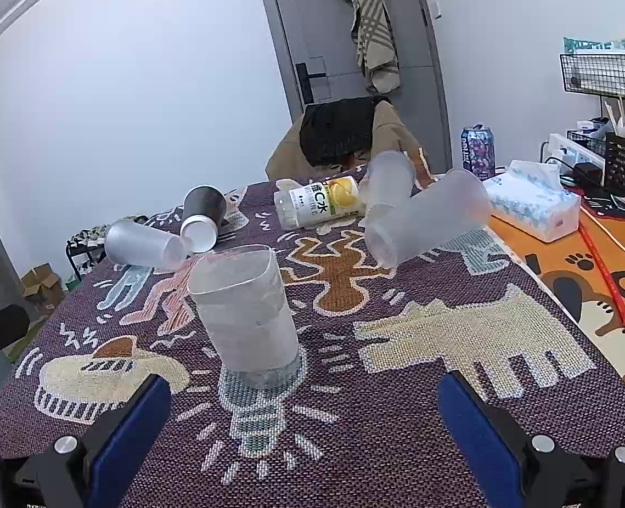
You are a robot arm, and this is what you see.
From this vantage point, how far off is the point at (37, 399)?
26.5cm
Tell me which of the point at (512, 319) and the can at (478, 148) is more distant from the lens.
the can at (478, 148)
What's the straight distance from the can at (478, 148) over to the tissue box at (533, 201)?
21.3cm
